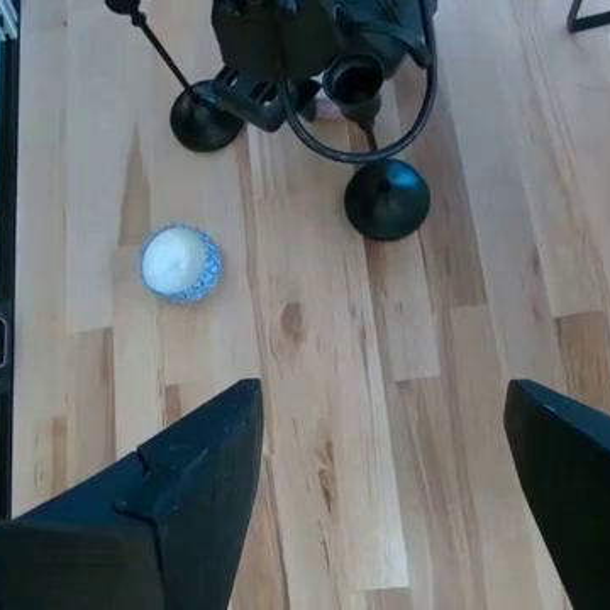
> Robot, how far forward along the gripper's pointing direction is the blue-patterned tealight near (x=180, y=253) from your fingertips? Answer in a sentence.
The fingertips would draw even with the blue-patterned tealight near (x=180, y=253) after a forward move of 33 cm.
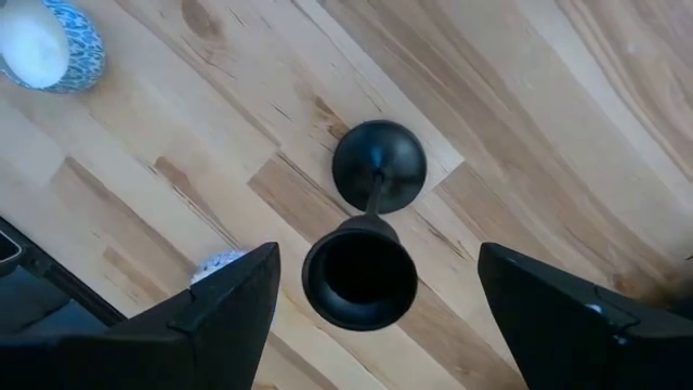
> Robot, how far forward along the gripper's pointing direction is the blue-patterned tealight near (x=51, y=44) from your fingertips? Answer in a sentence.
The fingertips would draw even with the blue-patterned tealight near (x=51, y=44) after a forward move of 15 cm.
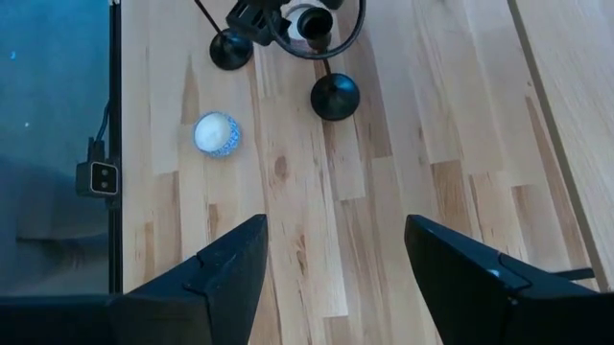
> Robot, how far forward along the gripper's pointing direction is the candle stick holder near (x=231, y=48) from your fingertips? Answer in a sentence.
The fingertips would draw even with the candle stick holder near (x=231, y=48) after a forward move of 40 cm.
